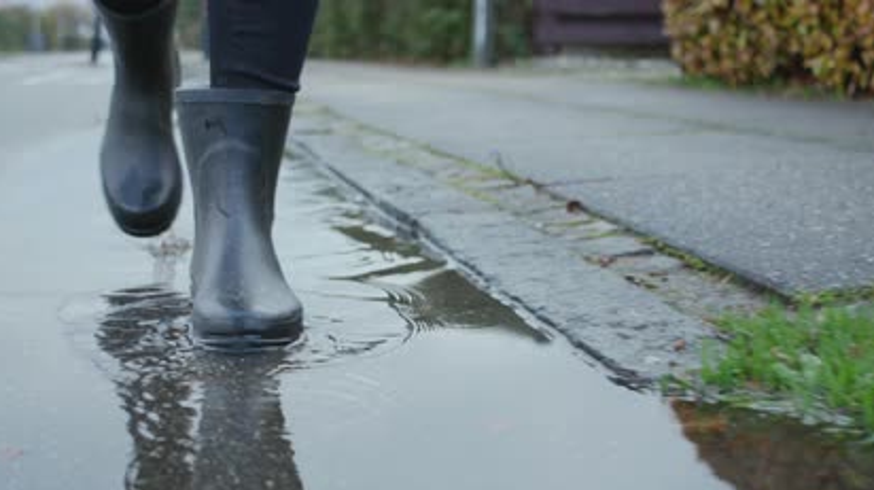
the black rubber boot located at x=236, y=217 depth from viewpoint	1.71m
